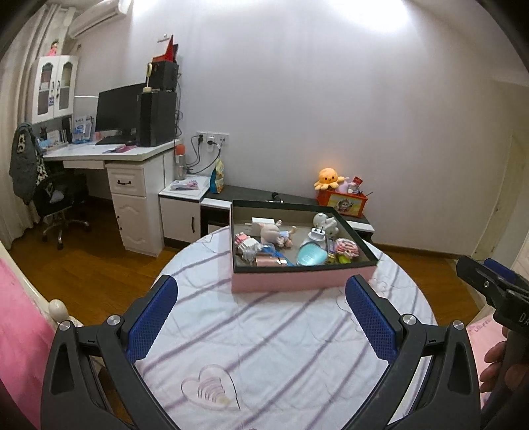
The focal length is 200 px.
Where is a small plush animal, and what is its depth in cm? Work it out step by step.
Location: (327, 178)
Endpoints: (318, 177), (338, 185)
Apparent size = sqrt((338 - 318)^2 + (185 - 177)^2) = 22 px
True size ≈ 14.8 cm
Depth = focal length * true size / apparent size = 200 * 14.8 / 22 = 134.5 cm
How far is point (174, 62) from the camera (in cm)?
101.3
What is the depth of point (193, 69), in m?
1.16
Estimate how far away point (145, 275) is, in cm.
115.0
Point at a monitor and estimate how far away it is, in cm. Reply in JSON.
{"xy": [118, 111], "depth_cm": 115.3}
